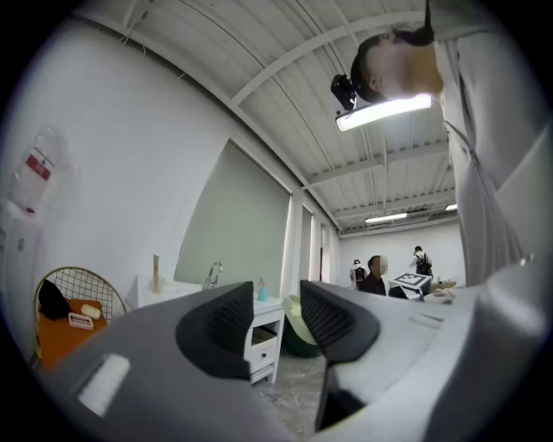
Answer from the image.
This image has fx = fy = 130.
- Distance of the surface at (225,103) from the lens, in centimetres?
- 122.6 cm.
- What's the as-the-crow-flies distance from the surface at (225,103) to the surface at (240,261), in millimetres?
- 1965 mm.
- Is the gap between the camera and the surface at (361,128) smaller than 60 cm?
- No.
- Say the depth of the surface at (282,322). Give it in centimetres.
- 90.3 cm.
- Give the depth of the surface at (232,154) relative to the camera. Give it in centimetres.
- 163.0 cm.
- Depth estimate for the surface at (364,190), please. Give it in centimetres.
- 286.5 cm.
